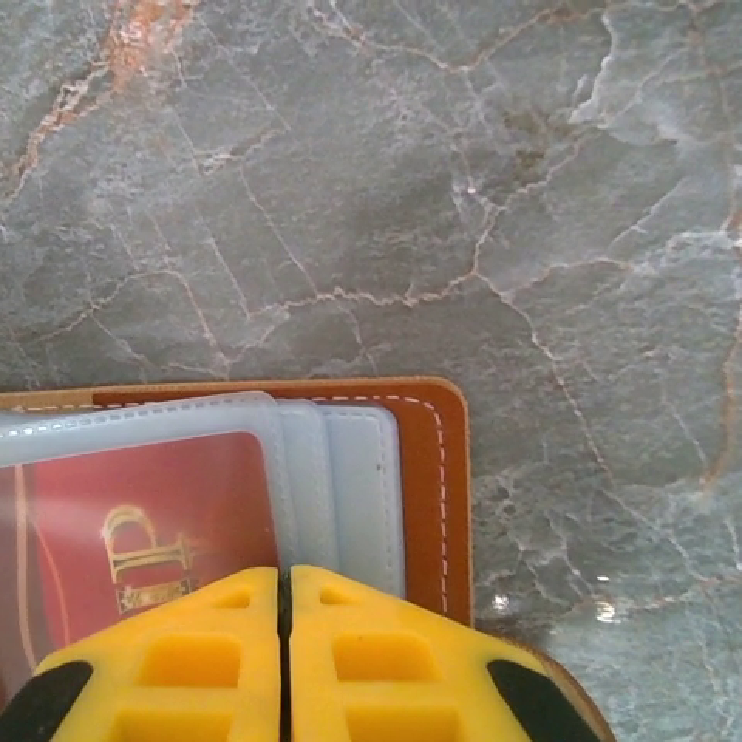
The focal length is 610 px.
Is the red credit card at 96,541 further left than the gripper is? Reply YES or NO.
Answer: YES
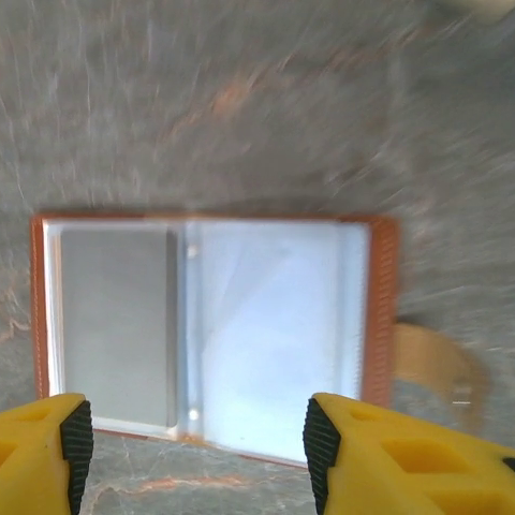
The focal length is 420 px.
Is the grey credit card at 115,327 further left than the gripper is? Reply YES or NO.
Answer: YES
